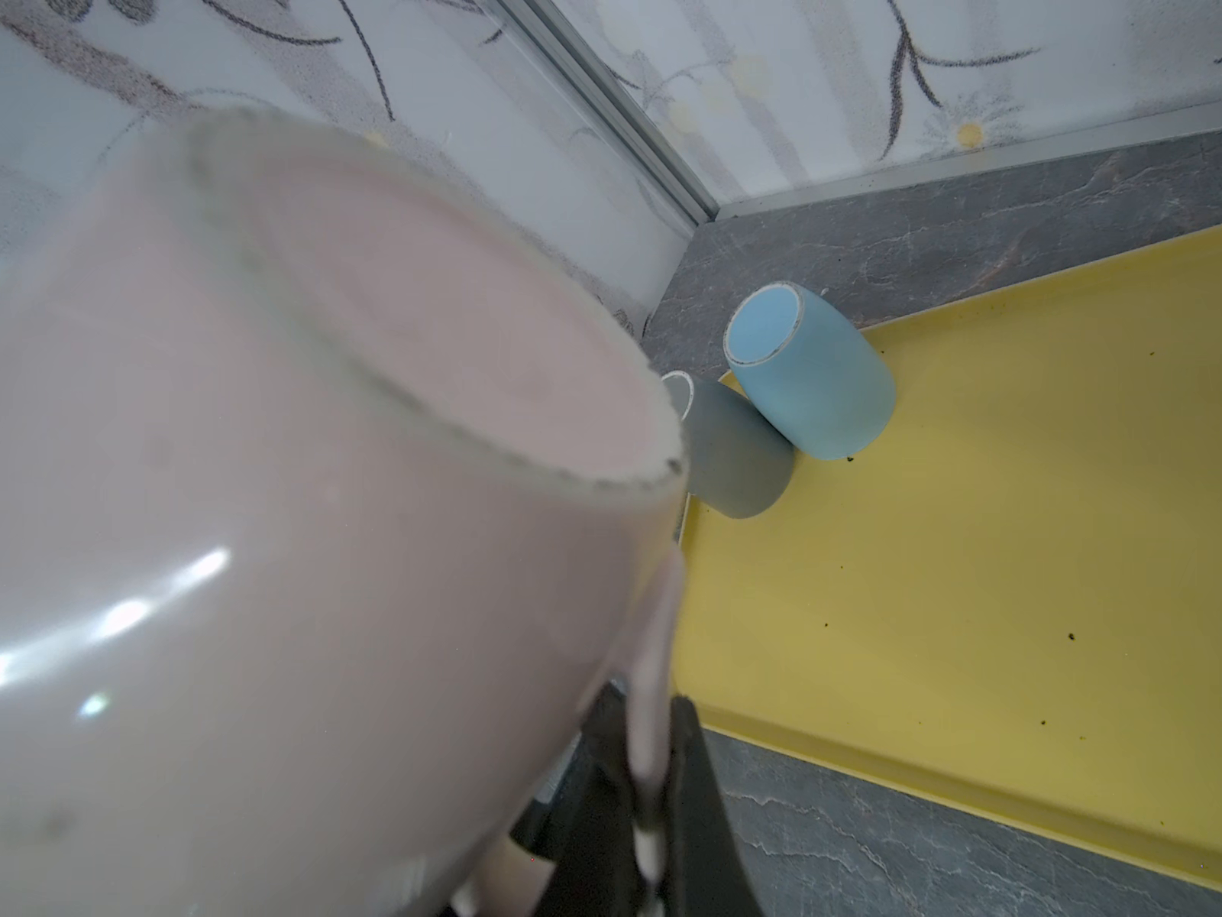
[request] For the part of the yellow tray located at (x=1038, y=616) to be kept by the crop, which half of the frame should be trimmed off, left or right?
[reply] left
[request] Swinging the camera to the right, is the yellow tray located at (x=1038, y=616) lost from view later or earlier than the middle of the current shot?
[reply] later
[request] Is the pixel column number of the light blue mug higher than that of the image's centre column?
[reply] yes
